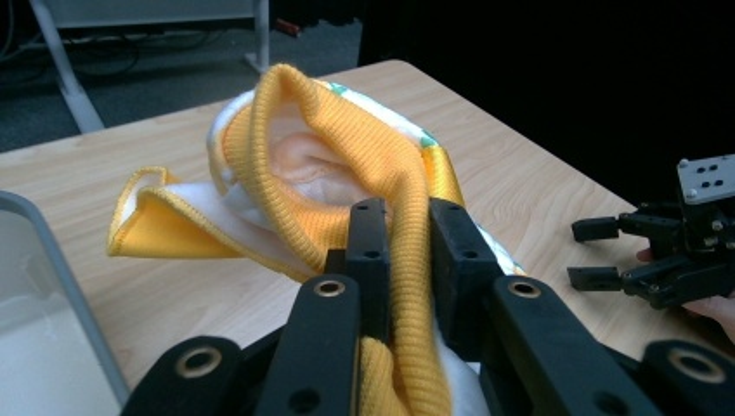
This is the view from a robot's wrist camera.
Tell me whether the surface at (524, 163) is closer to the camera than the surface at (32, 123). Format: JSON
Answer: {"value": true}
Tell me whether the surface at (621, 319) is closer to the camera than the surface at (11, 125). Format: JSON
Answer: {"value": true}
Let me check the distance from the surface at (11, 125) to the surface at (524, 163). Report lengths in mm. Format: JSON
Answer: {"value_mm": 1523}
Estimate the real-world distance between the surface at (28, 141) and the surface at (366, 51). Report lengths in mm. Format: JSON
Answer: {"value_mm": 1127}
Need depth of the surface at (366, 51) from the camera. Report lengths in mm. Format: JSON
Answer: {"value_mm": 1362}
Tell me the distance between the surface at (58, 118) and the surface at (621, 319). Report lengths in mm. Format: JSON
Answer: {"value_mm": 1608}
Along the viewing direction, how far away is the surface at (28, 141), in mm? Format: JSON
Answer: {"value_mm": 1158}
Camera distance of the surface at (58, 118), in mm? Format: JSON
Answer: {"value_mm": 1247}
